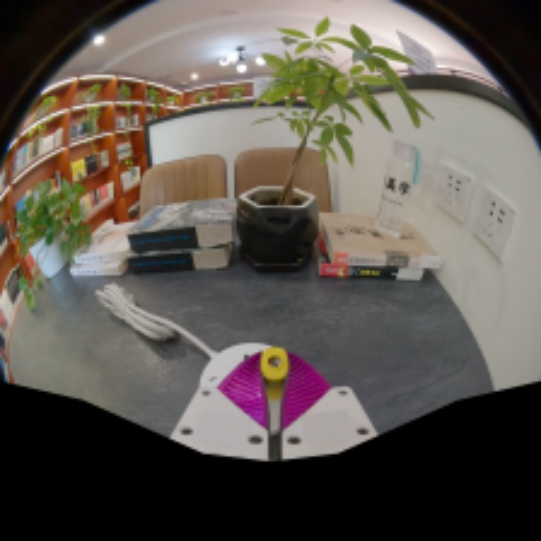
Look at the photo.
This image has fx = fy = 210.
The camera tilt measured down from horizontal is 37 deg.
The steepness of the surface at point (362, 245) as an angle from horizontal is 0 deg.
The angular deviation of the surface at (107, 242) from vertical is 89 deg.
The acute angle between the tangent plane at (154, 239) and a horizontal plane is 85 deg.
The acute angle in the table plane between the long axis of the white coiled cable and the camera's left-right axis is 22 deg.
